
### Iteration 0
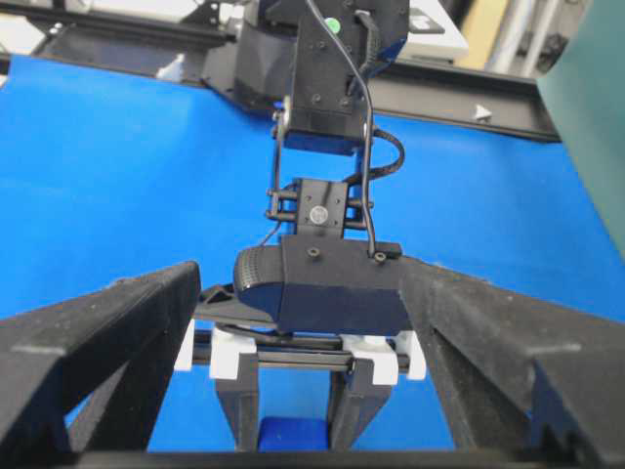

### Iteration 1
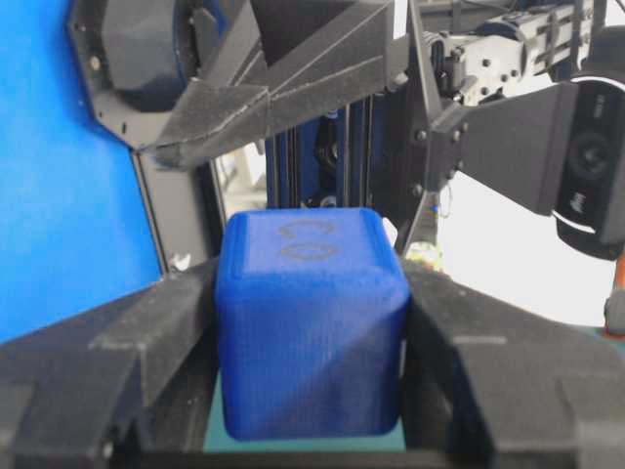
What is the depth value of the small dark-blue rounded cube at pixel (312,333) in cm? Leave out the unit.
11.4
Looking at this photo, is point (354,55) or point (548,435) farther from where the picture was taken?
point (354,55)
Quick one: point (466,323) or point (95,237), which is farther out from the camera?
point (95,237)
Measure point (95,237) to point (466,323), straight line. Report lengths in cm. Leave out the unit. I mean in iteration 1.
55.2
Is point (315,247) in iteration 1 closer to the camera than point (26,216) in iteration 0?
Yes
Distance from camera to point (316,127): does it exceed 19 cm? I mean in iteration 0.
Yes
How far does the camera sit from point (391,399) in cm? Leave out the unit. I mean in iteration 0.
46.9
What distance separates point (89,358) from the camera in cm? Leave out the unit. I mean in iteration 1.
8.6
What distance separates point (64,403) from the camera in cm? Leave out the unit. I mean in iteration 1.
7.8
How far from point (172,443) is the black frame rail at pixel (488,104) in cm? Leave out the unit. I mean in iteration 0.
62.5
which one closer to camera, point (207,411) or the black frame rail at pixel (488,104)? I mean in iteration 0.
point (207,411)
